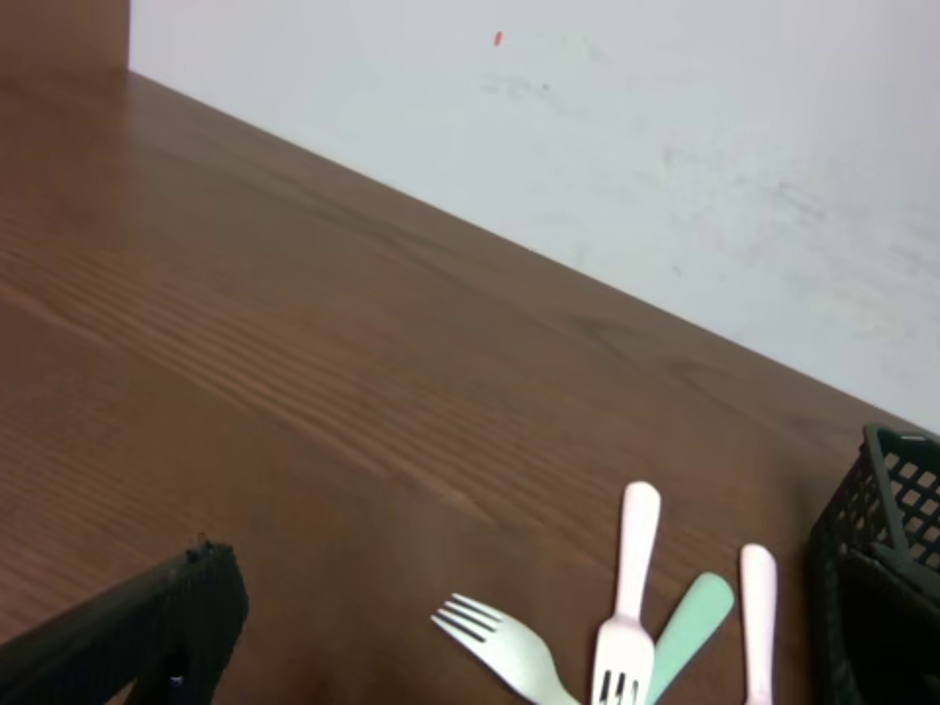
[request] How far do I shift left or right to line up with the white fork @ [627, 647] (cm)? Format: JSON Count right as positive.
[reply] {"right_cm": 4.5}
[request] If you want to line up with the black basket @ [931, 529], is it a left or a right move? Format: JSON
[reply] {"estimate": "right"}
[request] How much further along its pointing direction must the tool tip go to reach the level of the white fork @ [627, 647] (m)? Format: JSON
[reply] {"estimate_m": 0.138}
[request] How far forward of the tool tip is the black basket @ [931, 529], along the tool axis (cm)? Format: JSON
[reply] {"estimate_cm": 23.4}
